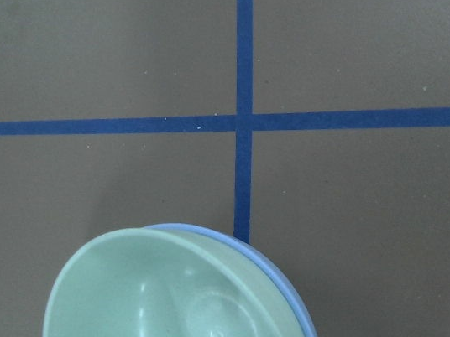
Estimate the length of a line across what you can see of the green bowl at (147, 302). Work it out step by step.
Physical size ≈ 11.4 cm
Edges: (48, 302), (287, 302)
Size in pixels = 287 − 48 = 239 px
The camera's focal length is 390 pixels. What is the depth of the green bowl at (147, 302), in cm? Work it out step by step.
Depth = focal length × physical size ÷ size in pixels = 390 × 11.4 ÷ 239 = 18.6 cm
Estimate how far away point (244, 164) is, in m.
0.23
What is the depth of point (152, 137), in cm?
24.7
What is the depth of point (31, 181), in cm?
27.1
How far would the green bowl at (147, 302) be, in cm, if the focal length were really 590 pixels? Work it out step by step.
Depth = focal length × physical size ÷ size in pixels = 590 × 11.4 ÷ 239 = 28.1 cm
